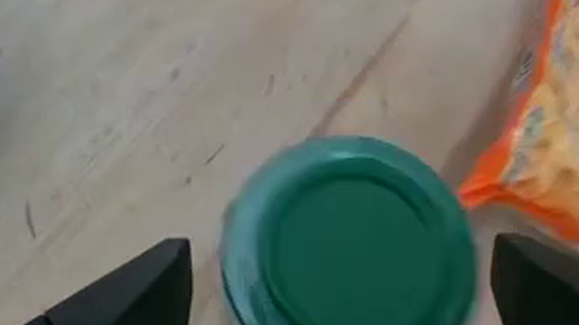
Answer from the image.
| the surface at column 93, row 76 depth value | 23 cm. |
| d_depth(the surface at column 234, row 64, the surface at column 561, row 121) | 4 cm. |
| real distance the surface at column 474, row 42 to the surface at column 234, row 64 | 10 cm. |
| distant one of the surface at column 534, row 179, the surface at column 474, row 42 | The surface at column 474, row 42. |
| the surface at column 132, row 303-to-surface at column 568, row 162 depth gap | 12 cm. |
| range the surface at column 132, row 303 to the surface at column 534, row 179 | 15 cm. |
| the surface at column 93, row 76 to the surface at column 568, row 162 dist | 17 cm. |
